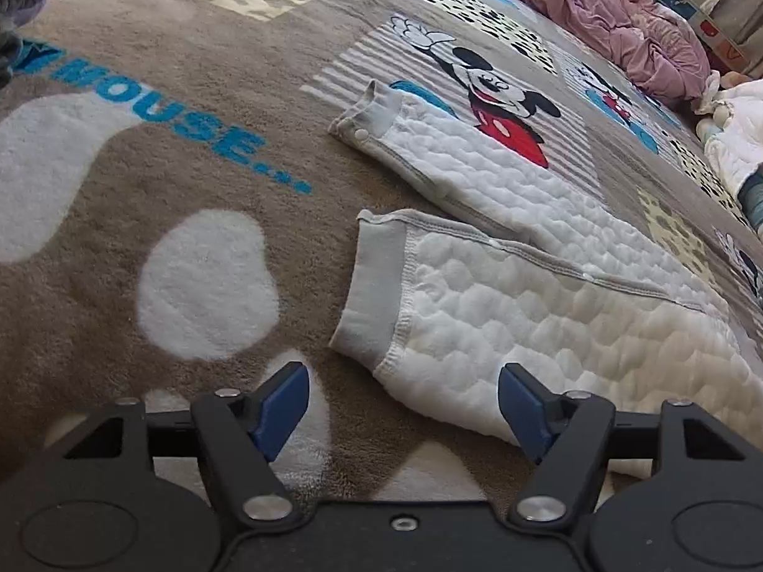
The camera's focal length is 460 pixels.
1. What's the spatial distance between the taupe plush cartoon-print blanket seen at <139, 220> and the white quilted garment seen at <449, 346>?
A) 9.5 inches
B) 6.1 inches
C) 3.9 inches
B
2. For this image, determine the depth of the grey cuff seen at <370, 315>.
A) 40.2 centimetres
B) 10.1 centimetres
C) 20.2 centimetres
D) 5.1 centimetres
C
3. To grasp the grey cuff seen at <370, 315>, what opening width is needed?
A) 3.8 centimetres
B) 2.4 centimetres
B
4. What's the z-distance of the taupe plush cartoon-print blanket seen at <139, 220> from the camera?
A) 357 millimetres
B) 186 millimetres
B
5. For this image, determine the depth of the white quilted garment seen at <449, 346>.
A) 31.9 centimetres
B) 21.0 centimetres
B
